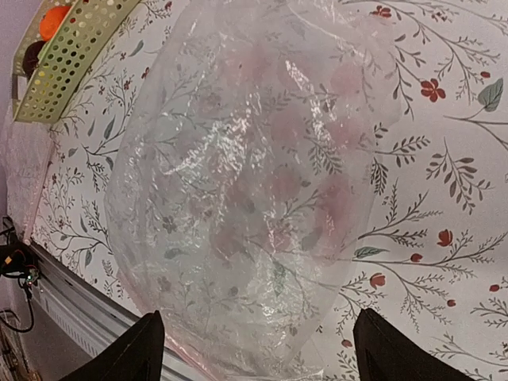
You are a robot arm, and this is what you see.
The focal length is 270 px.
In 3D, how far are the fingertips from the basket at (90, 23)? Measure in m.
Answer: approx 0.389 m
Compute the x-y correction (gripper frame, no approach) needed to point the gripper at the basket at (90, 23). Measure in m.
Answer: left: 0.217 m and up: 0.172 m
